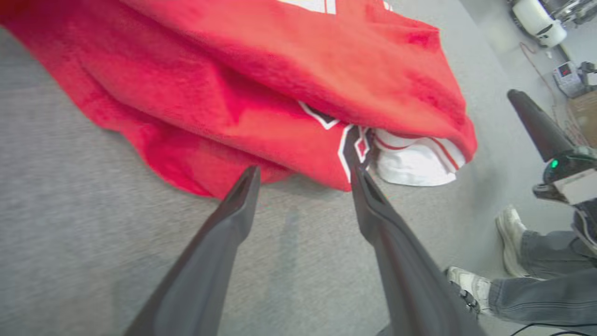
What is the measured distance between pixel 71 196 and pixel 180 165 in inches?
2.13

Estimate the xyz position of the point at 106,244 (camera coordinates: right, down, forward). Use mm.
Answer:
(-97, 43, 112)

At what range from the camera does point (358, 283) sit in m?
0.167

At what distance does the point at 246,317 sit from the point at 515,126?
0.460 meters

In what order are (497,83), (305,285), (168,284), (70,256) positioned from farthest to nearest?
(497,83)
(305,285)
(70,256)
(168,284)

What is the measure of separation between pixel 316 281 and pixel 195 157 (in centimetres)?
11.3

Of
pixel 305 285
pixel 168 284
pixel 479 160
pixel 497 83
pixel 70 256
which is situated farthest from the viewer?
pixel 497 83

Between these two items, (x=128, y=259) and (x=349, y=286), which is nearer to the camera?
(x=128, y=259)

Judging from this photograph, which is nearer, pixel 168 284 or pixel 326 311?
pixel 168 284

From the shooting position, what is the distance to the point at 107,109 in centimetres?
12.0

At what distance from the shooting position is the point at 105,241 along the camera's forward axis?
0.112 metres

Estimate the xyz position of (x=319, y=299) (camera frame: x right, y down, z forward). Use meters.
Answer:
(0.014, 0.093, 0.152)

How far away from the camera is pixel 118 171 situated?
0.401ft

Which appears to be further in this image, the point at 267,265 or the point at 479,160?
the point at 479,160

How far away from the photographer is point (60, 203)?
0.356 ft

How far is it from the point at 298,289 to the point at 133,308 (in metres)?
0.092

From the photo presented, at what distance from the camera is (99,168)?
0.390ft

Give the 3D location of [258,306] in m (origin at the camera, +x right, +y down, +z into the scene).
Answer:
(-0.024, 0.088, 0.136)

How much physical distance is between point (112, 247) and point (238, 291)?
0.233 ft

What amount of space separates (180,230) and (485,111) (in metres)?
0.395

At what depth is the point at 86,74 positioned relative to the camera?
0.386ft

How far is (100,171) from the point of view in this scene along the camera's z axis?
0.119m

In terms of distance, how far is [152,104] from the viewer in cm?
11.4
